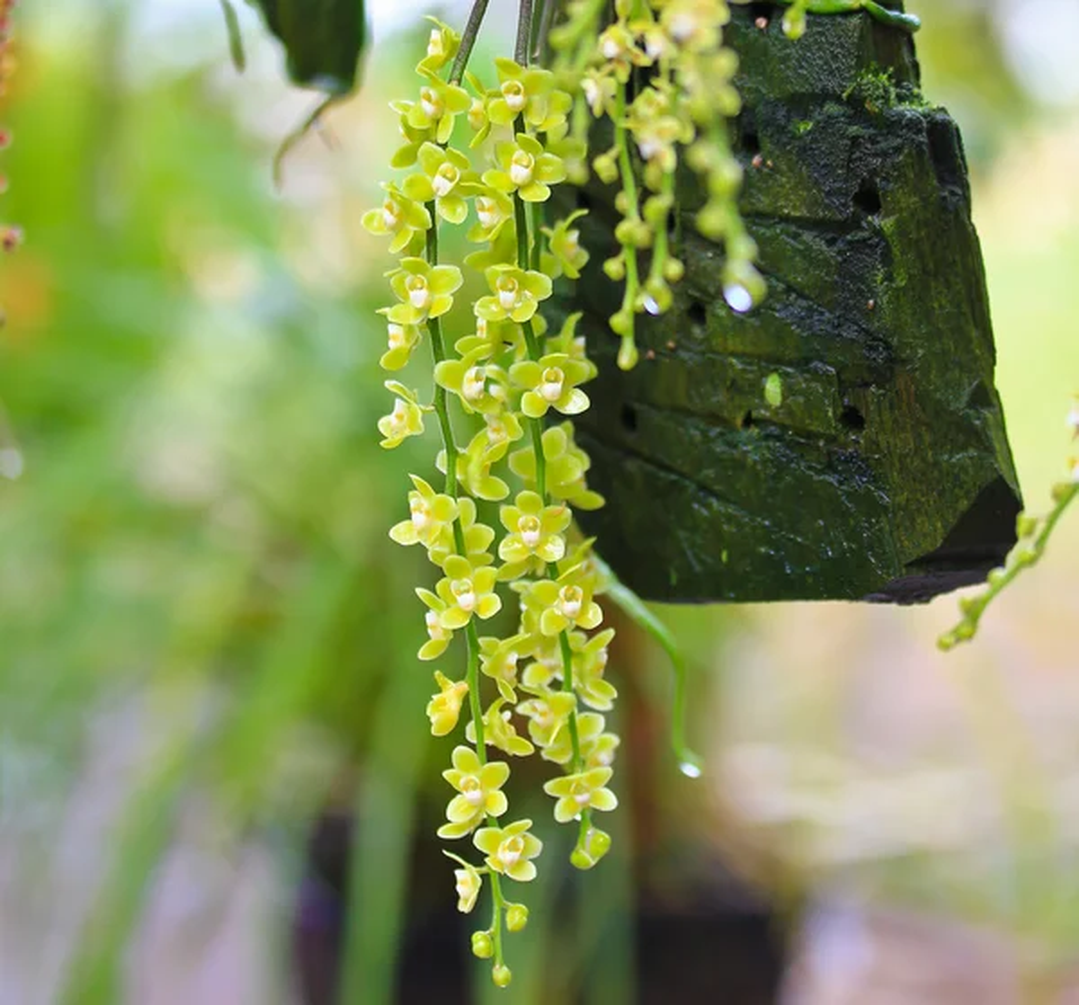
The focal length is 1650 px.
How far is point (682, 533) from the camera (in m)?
0.33
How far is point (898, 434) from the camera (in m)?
0.30
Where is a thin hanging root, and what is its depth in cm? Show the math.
Location: (673, 655)
Edges: (594, 554), (702, 773)
Apparent size = sqrt((702 - 594)^2 + (773 - 554)^2) = 244 px
Actual size: about 5.0 cm
Depth = focal length * actual size / apparent size = 1650 * 5.0 / 244 = 33.8 cm
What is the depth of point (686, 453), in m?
0.33
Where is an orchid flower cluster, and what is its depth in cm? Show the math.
Location: (500, 446)
Edges: (450, 29), (508, 978)
Apparent size = sqrt((508 - 450)^2 + (978 - 29)^2) = 951 px
Actual size: about 16.6 cm
Depth = focal length * actual size / apparent size = 1650 * 16.6 / 951 = 28.8 cm
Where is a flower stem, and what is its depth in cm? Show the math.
Location: (463, 551)
Edges: (477, 4), (499, 960)
Apparent size = sqrt((499 - 477)^2 + (960 - 4)^2) = 956 px
Actual size: about 16.4 cm
Depth = focal length * actual size / apparent size = 1650 * 16.4 / 956 = 28.3 cm
